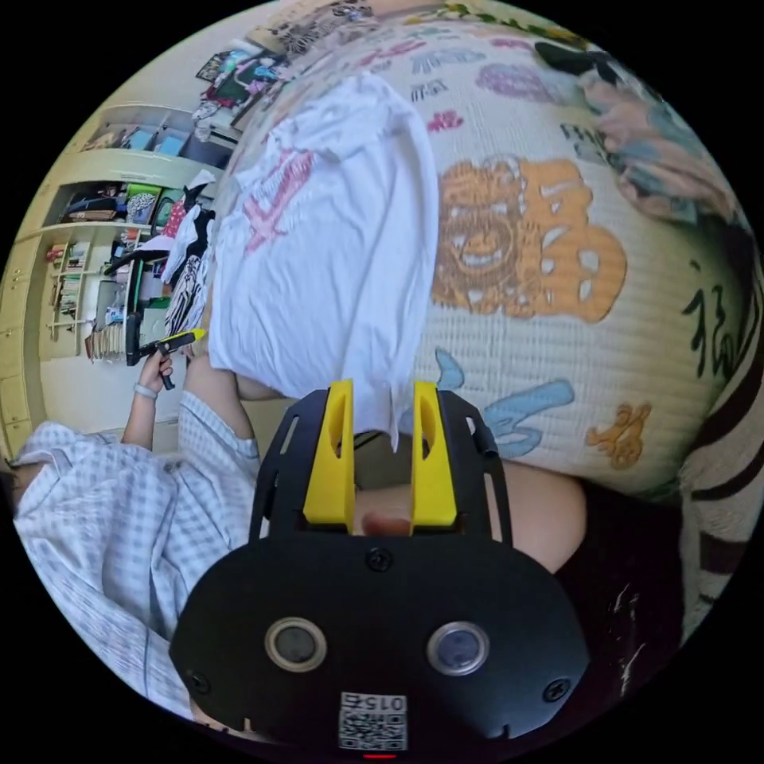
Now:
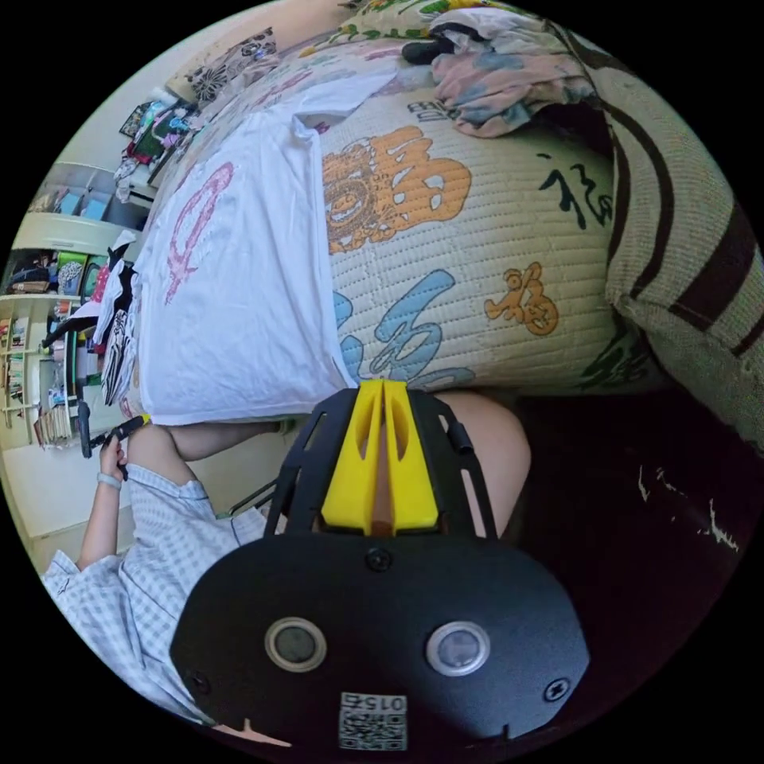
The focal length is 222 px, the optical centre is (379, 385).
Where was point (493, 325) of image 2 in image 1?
[585, 450]
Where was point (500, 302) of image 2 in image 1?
[602, 433]
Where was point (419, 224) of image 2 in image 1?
[561, 314]
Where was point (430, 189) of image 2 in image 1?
[582, 269]
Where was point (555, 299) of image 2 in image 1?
[645, 443]
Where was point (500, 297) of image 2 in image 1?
[605, 428]
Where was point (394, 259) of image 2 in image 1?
[523, 348]
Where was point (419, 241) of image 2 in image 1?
[555, 337]
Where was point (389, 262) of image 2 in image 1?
[518, 349]
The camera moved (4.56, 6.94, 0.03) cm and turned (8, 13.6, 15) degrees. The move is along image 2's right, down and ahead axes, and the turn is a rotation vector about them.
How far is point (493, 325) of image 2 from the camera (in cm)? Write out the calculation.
In image 1: (585, 450)
Lens distortion: too large to triangulate
Estimated depth ≈ 14.0 cm
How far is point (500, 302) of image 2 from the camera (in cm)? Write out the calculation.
In image 1: (602, 433)
Lens distortion: too large to triangulate
Estimated depth ≈ 13.5 cm
